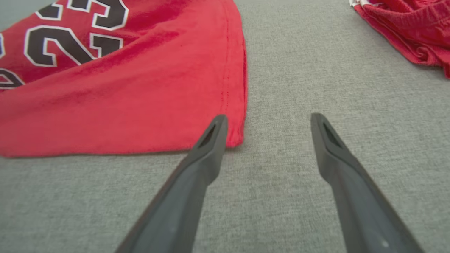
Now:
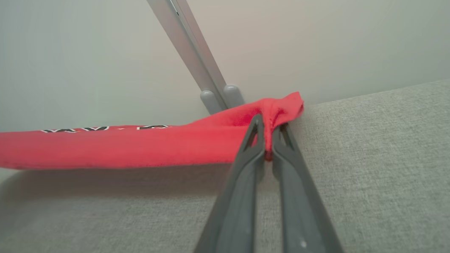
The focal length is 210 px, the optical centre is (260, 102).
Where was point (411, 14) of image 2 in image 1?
out of view
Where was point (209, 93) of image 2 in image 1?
hidden
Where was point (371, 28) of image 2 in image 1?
out of view
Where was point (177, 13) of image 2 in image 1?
out of view
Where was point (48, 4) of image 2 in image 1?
out of view
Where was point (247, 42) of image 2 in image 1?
out of view
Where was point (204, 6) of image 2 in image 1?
out of view
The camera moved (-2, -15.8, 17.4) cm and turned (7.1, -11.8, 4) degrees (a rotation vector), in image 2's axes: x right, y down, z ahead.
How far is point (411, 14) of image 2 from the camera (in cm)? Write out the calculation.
Match in image 1: out of view, so can't triangulate
Depth by eye ≈ 38.7 cm
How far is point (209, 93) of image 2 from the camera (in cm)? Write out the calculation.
Match in image 1: hidden, so can't triangulate
Depth by eye ≈ 52.7 cm
